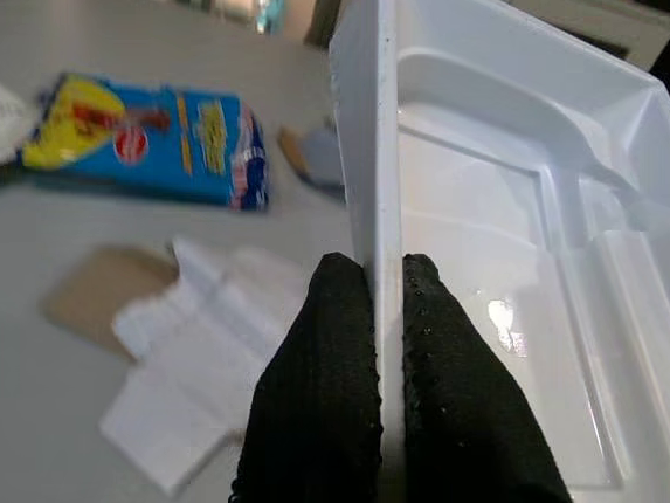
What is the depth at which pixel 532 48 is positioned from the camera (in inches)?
5.59

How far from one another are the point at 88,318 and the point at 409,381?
187mm

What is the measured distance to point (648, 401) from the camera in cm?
13.8

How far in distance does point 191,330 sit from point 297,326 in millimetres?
151

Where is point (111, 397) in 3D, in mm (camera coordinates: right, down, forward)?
(-85, 56, 184)

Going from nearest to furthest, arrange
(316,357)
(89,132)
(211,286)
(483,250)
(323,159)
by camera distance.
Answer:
(316,357), (483,250), (211,286), (89,132), (323,159)

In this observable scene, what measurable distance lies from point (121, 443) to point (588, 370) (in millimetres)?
158

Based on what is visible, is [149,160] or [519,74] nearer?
[519,74]

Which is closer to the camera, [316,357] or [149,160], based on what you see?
[316,357]

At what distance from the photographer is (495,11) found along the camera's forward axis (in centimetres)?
13.1

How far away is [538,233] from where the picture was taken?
0.523 ft

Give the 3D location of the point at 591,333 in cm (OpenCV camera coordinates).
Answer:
(8.0, 2.6, 14.9)

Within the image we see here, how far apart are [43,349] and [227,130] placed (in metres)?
0.180

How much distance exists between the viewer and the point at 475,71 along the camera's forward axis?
0.142 metres

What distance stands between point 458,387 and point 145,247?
0.769 ft

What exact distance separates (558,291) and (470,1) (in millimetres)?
92

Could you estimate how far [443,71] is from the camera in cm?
14.1

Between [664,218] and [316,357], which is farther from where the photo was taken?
[664,218]

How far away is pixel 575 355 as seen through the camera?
0.473 ft

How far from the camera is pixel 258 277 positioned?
0.809 feet

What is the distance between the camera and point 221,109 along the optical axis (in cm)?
33.1

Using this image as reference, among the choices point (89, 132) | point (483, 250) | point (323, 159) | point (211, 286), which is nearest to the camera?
point (483, 250)

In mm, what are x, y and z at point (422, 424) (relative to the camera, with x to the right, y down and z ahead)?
(11, 22, 61)
